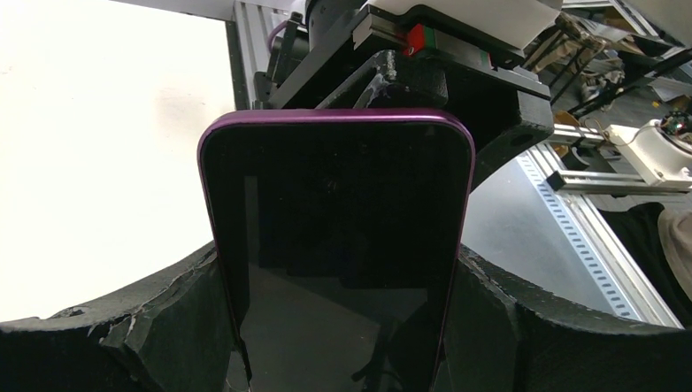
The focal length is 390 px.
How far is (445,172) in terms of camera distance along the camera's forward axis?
95 millimetres

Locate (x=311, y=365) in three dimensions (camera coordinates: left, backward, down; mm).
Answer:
(12, -131, 58)

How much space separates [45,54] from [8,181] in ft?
0.523

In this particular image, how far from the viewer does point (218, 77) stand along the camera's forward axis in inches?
17.84

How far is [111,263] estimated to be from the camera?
0.300m

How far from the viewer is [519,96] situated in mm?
107

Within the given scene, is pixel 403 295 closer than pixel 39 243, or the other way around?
pixel 403 295

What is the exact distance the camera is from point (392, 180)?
0.316ft

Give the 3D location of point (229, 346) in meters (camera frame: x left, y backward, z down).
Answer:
(0.038, -0.125, 0.049)

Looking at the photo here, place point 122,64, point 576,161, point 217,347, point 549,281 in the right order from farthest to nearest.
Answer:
1. point 576,161
2. point 549,281
3. point 122,64
4. point 217,347

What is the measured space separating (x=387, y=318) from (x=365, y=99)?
68mm

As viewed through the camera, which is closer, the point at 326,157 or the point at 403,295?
the point at 326,157

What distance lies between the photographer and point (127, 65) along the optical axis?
0.415 m

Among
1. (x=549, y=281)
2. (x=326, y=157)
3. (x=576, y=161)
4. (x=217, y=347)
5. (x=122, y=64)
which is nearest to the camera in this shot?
(x=326, y=157)

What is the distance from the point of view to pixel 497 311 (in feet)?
0.273

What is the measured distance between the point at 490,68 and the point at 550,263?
1.475 feet

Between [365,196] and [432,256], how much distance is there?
0.027 meters

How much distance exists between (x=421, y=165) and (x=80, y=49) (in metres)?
0.460

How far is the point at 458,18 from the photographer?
0.098 m

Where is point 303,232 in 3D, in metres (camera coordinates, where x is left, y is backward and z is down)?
(0.011, -0.105, 0.010)

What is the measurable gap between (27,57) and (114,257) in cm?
24.0

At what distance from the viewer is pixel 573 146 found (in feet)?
2.172

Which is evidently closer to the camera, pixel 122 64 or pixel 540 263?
pixel 122 64
